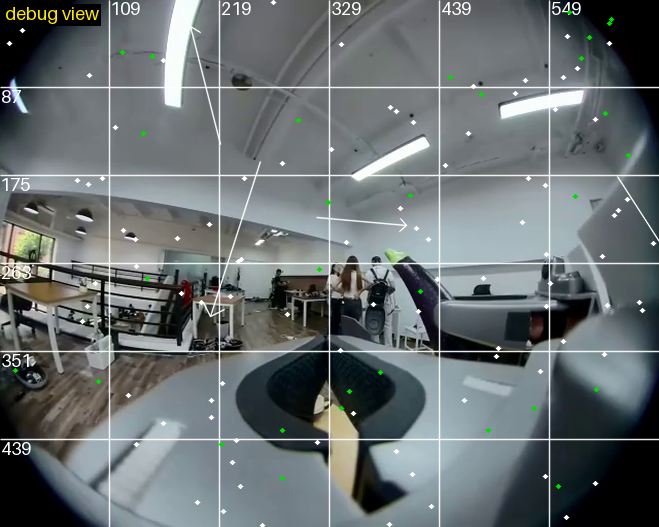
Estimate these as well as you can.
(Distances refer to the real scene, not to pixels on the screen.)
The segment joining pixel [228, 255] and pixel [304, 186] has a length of 4.05 m.
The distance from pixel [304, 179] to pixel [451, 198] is 3.06 m.
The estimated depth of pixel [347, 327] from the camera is 1.82 m.
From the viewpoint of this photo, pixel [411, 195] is 3.03 m away.
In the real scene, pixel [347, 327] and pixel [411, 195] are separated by 3.03 m, point to point.
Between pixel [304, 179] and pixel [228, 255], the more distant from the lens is pixel [228, 255].
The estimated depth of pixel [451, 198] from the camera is 2.38 m.
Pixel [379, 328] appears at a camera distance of 2.20 m.
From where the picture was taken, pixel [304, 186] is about 3.19 m away.
